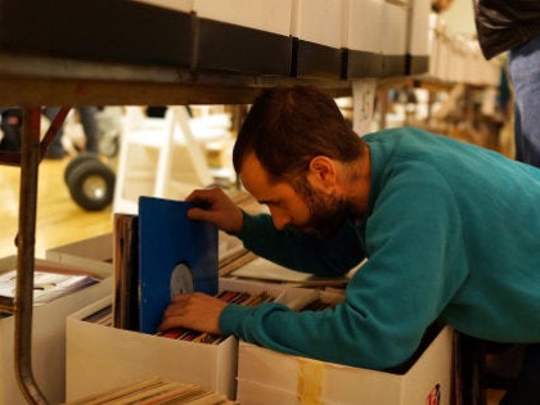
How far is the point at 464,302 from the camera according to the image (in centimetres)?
104

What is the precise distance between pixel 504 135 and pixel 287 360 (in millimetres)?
8402

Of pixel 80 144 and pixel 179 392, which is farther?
pixel 80 144

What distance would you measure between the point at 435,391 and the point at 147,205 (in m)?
0.48

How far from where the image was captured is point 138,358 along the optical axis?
1.01 meters

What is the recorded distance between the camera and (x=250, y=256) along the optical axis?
1591mm

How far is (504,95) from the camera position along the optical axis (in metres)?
8.23

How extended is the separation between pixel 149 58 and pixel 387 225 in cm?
37

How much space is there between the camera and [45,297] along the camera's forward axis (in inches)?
46.1

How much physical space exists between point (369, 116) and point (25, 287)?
1.08m

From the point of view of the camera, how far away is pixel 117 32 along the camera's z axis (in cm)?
68

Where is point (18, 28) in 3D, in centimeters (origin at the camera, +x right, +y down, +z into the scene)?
(-18, -13, 57)

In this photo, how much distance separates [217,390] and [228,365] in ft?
0.11

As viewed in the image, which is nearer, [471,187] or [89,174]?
[471,187]

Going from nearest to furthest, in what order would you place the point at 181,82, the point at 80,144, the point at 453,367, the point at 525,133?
the point at 181,82
the point at 453,367
the point at 525,133
the point at 80,144

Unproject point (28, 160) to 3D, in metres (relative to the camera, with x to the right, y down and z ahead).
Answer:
(-0.26, -0.05, 0.82)

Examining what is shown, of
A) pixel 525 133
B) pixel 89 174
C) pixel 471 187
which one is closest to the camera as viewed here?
pixel 471 187

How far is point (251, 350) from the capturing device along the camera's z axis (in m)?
0.98

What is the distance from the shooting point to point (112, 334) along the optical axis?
1.02 meters

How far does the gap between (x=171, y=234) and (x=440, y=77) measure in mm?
2873

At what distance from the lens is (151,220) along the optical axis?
3.45 feet

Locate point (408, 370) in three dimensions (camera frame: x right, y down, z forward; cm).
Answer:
(17, 20, 93)

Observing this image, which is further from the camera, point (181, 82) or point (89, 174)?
point (89, 174)
